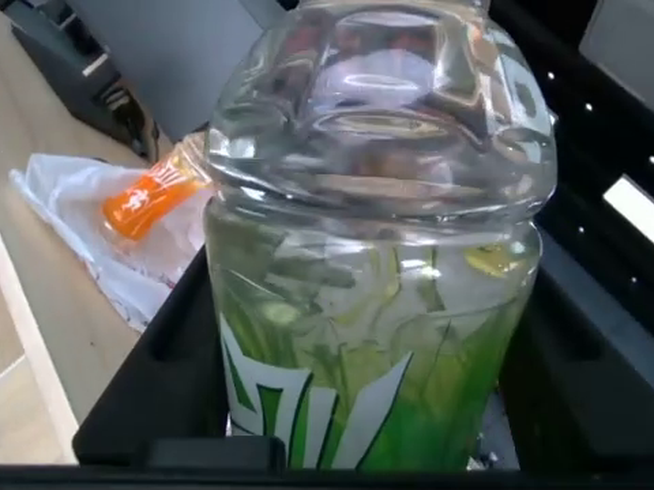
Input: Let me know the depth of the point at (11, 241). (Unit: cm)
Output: about 39.5 cm
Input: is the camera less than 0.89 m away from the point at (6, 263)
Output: yep
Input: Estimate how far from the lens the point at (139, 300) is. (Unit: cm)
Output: about 45.5 cm
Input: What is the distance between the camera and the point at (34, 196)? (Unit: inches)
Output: about 18.0 in
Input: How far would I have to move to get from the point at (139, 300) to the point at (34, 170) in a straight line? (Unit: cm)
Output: about 18.4 cm
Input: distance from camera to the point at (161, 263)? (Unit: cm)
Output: about 64.4 cm
